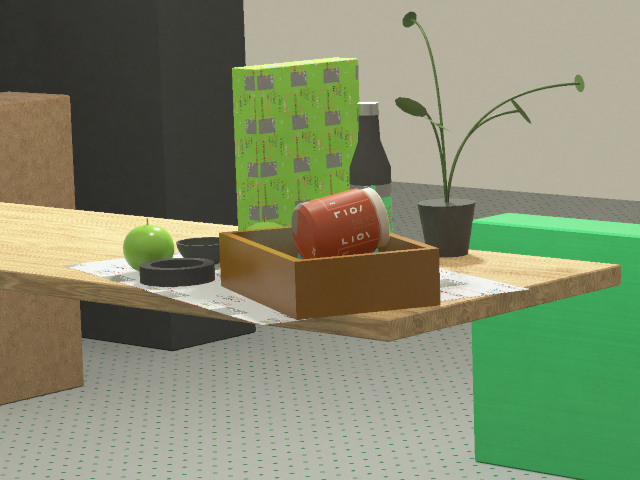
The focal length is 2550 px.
<question>From the camera, how far is the bowl located at (x=200, y=248), in metres?</question>
<answer>~3.68 m</answer>
<question>Which is nearer in depth, the spot at (x=622, y=455) or the spot at (x=472, y=202)?</question>
<answer>the spot at (x=472, y=202)</answer>
<question>From the camera's point of view, is the box located at (x=292, y=135) more than 7 m away?</question>
<answer>nope</answer>
<question>From this vantage point, how far off is the spot at (x=240, y=83), in metres?</question>
<answer>~3.70 m</answer>
<question>Could you estimate how far the jar located at (x=341, y=224) is from the camera, in metres?</question>
<answer>~3.34 m</answer>
<question>Checking: how far is the box located at (x=292, y=135) from the bowl located at (x=200, y=248), in metres?</question>
<answer>~0.22 m</answer>
